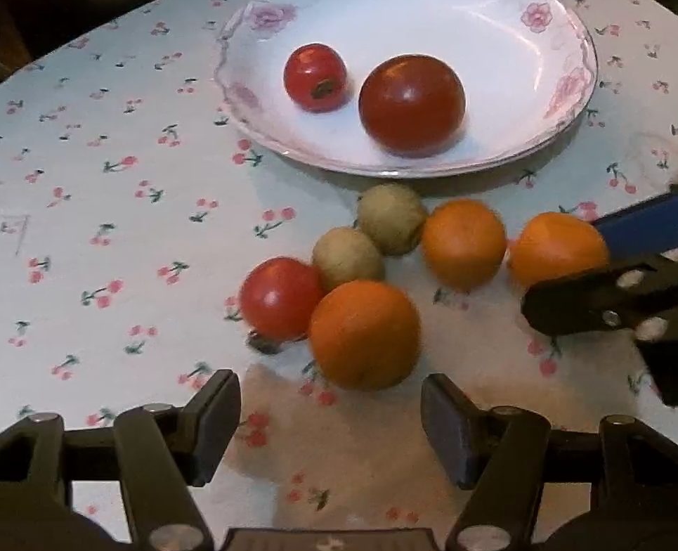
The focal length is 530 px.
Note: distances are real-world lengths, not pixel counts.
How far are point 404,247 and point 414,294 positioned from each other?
0.058 feet

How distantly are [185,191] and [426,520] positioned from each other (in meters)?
0.168

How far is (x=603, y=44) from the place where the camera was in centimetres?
25.6

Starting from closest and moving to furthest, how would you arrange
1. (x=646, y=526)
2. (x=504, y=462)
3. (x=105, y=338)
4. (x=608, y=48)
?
(x=646, y=526) < (x=504, y=462) < (x=105, y=338) < (x=608, y=48)

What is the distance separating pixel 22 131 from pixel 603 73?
34.0 centimetres

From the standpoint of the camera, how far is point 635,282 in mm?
111

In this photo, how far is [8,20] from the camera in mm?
310

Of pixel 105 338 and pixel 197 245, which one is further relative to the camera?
pixel 197 245

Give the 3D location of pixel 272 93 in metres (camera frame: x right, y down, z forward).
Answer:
(-0.031, -0.087, 0.238)

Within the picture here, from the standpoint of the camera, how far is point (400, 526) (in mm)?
147

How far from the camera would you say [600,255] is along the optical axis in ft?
0.487

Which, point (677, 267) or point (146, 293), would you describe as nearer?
point (677, 267)

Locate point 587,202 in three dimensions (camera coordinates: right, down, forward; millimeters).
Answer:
(105, -30, 201)

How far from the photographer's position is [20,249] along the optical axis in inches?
8.59

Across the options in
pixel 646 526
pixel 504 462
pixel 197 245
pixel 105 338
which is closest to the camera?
pixel 646 526

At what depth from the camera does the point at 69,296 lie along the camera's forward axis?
0.662 feet

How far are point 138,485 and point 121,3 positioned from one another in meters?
0.442

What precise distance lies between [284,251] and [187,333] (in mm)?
50

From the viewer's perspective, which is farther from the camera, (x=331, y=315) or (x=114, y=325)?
(x=114, y=325)

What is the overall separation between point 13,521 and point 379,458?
0.121 m

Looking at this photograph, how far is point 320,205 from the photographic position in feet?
0.710

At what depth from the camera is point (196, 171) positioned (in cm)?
23.2

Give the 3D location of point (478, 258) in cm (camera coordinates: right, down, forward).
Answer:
(4.7, -0.5, 17.3)
